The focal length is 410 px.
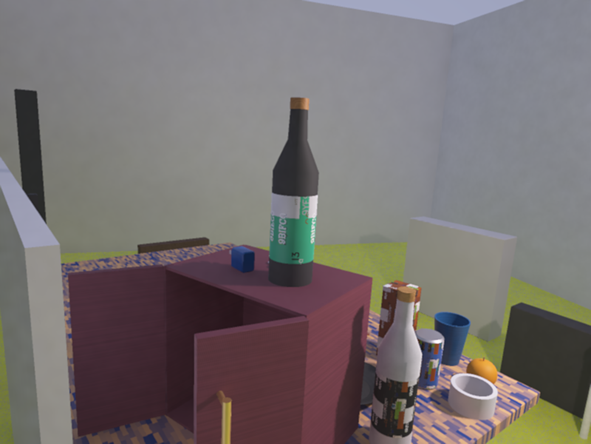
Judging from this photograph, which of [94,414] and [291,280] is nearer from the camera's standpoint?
[291,280]

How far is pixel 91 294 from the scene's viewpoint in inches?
27.44

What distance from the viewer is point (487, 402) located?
83.8 centimetres

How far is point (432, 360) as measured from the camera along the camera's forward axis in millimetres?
920

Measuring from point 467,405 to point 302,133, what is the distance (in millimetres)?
652

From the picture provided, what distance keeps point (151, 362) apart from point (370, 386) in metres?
0.481

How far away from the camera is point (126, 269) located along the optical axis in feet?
2.348

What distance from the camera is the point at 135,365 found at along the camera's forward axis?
2.486 feet

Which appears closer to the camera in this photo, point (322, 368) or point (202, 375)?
point (202, 375)

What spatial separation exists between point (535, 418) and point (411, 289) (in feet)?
5.413

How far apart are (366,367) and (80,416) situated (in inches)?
23.82

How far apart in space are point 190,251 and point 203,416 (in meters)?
1.451

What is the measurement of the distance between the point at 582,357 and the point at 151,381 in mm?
1922

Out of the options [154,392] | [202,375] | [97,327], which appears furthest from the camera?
[154,392]

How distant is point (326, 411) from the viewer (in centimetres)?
67.4

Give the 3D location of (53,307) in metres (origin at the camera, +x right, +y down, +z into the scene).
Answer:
(-0.167, 0.059, 0.284)

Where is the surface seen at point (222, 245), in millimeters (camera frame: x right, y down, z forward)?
(-362, 116, 2044)

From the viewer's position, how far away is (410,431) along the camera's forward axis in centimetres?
73.3

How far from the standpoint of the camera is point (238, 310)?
932 millimetres

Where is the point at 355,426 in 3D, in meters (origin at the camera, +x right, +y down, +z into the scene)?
(0.116, 0.393, 0.791)

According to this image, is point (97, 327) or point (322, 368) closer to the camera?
point (322, 368)

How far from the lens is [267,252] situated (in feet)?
2.838

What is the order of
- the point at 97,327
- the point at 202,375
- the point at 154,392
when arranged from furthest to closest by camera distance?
the point at 154,392, the point at 97,327, the point at 202,375
